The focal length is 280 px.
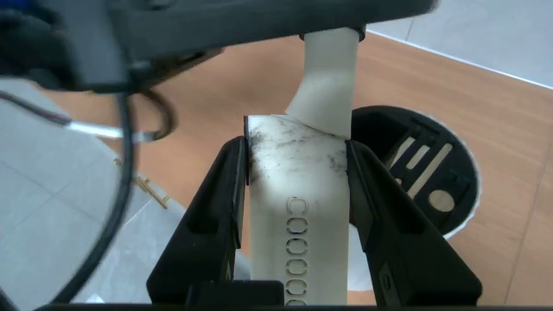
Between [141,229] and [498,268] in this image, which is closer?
[498,268]

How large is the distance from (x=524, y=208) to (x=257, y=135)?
49.8 centimetres

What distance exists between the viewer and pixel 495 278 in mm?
375

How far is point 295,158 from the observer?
13.1 cm

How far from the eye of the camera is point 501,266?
0.383m

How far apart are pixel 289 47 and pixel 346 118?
0.678 m

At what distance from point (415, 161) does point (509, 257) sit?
0.270 metres

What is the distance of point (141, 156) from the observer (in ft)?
1.817

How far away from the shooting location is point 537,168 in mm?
468

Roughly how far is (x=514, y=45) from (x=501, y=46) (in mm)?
19

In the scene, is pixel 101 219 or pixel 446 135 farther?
pixel 101 219

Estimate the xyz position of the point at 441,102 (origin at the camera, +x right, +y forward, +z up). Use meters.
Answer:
(0.347, 0.583, 0.110)

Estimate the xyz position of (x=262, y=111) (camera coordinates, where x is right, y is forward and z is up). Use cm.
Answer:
(-2.6, 60.8, 9.5)

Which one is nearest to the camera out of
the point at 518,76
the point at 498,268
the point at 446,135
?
the point at 446,135

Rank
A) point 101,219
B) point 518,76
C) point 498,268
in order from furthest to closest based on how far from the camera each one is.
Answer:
1. point 101,219
2. point 518,76
3. point 498,268

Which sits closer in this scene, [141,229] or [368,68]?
[368,68]

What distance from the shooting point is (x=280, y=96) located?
635 millimetres

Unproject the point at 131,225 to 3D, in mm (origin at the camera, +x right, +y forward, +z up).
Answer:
(-711, 1407, -353)

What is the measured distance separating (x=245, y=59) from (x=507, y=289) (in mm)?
682

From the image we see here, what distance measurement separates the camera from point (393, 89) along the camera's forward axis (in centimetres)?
62.0

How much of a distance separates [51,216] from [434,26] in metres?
1.388

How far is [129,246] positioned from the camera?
1.356m

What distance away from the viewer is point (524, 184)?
45.2 centimetres
